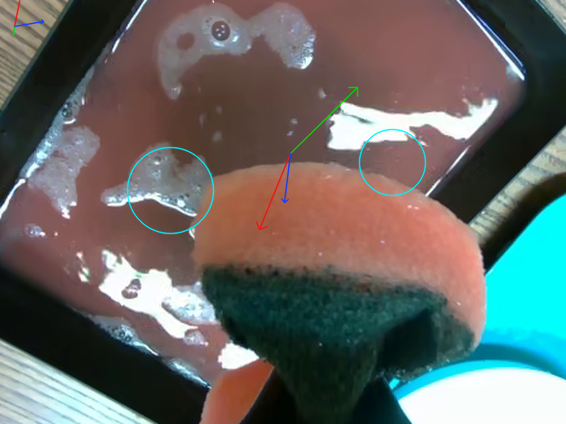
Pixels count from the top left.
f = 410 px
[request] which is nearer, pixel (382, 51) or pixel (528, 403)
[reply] Comparing pixel (382, 51) with pixel (528, 403), the nearer to the camera is pixel (382, 51).
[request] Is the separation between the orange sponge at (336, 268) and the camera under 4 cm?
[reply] no
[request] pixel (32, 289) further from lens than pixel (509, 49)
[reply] yes
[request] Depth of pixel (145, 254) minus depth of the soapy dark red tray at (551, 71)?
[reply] Relative to the camera, pixel (145, 254) is deeper than the soapy dark red tray at (551, 71) by 5.6 cm.
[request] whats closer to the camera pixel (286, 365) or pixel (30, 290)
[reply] Out of pixel (286, 365) and pixel (30, 290), closest to the camera is pixel (286, 365).
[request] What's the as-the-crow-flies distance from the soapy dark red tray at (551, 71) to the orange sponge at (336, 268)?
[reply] distance from the soapy dark red tray at (551, 71) to the orange sponge at (336, 268) is roughly 18.3 cm
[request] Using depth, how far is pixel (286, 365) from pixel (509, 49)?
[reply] Measured in 3D, the distance from pixel (286, 365) to pixel (509, 49) is 20.2 cm.
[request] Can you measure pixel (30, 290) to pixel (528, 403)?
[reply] A straight line from pixel (30, 290) to pixel (528, 403) would be 30.9 cm long.
